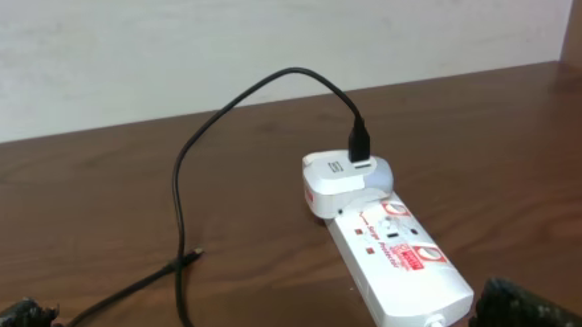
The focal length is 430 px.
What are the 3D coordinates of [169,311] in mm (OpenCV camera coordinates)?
(-88, 107, 299)

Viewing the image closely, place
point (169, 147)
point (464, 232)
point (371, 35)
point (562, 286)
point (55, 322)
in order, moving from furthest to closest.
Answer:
1. point (371, 35)
2. point (169, 147)
3. point (464, 232)
4. point (562, 286)
5. point (55, 322)

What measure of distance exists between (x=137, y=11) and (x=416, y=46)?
1.236 ft

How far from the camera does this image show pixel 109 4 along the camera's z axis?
50.4cm

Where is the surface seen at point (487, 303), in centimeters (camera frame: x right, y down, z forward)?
(4.1, 3.0, 9.4)

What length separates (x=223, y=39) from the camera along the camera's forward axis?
554 millimetres

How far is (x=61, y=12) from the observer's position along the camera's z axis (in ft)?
1.627

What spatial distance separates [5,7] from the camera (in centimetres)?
47.9

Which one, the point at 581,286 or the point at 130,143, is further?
the point at 130,143

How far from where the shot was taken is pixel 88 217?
398 mm

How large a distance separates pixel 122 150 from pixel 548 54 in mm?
618

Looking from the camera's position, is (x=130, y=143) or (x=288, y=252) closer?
(x=288, y=252)

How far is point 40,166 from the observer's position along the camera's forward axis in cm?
49.2

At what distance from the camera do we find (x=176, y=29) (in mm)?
536

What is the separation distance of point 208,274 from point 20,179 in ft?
0.960

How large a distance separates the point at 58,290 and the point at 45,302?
0.52 inches

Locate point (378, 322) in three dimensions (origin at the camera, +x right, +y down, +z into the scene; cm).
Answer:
(5.5, 10.1, 27.8)

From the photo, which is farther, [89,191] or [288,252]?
[89,191]

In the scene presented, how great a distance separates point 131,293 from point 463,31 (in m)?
0.549

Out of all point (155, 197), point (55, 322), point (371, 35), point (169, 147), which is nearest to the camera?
point (55, 322)

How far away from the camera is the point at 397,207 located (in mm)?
348

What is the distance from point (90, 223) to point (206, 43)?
10.97 inches

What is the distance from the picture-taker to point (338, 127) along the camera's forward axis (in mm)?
533
